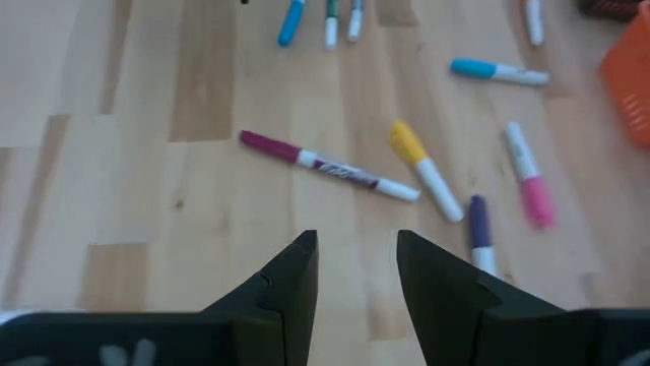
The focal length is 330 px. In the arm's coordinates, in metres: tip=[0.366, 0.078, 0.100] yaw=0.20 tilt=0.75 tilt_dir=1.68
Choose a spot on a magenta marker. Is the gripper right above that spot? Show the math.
Magenta marker: at (325, 167)
Spot straight below the gripper: (326, 279)
Gap right in the picture ≈ -0.002 m
Gap up in the picture ≈ 0.076 m
Picture right, in the arm's axes = (cos(yaw), sin(yaw)) = (cos(0.20), sin(0.20)) = (0.980, 0.199)
Picture up, in the arm's axes = (-sin(yaw), cos(yaw)) = (-0.199, 0.980)
Move = gap right × picture right + gap up × picture up = -0.002 × (0.980, 0.199) + 0.076 × (-0.199, 0.980) = (-0.017, 0.074) m
New position = tip + move = (0.366, 0.078) + (-0.017, 0.074) = (0.349, 0.152) m
Length of the move = √((-0.017)² + 0.074²) = 0.076 m
Lined up (within 0.02 m)? 0.076 ≥ 0.02, so no
